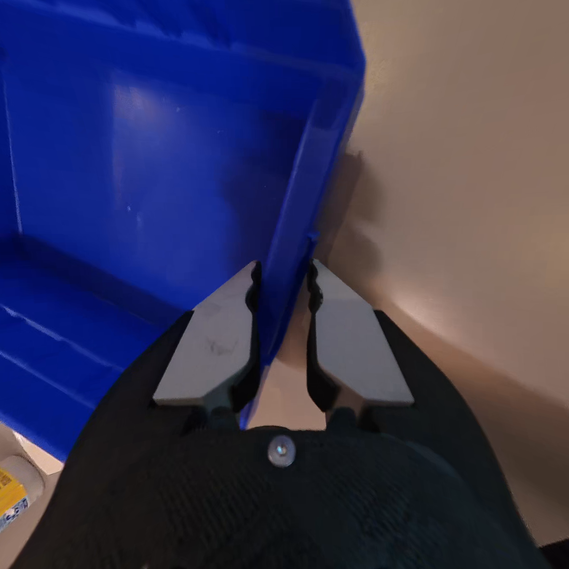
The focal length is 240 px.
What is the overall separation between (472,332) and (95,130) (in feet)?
0.980

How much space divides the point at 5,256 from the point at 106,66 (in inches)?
8.06

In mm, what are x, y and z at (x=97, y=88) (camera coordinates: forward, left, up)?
(169, 133, 139)

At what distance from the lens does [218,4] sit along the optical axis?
8.5 centimetres

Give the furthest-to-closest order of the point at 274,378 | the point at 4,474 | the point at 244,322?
the point at 4,474, the point at 274,378, the point at 244,322

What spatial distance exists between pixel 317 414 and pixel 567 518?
17.5 cm

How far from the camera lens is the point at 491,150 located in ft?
0.398

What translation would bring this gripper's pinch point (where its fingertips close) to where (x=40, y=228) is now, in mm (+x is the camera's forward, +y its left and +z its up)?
(74, 231, 39)

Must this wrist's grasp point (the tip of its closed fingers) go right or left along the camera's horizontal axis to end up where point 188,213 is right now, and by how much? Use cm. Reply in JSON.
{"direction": "left", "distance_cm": 7.1}

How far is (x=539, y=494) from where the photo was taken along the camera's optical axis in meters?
0.163

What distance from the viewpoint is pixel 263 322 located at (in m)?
0.131

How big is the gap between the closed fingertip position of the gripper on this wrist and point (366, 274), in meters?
0.055

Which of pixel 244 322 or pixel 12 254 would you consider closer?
pixel 244 322

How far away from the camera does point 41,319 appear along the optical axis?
19.0 cm

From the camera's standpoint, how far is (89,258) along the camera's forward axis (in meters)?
0.219

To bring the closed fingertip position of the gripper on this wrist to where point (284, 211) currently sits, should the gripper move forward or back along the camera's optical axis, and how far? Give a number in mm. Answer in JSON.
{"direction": "back", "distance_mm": 42}

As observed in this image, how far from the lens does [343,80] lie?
0.293ft

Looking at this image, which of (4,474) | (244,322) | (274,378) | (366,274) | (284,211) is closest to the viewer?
(244,322)

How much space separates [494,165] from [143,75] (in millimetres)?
217

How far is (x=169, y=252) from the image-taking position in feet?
0.628

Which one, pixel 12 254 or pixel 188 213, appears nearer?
pixel 188 213

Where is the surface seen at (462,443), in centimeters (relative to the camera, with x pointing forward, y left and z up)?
(5.4, -4.1, -3.6)

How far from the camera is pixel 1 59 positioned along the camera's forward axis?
0.609 ft

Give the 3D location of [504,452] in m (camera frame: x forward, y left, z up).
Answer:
(0.162, -0.149, -0.114)

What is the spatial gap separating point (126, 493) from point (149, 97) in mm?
210

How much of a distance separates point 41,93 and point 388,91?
0.834 ft

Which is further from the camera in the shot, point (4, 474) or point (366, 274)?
point (4, 474)
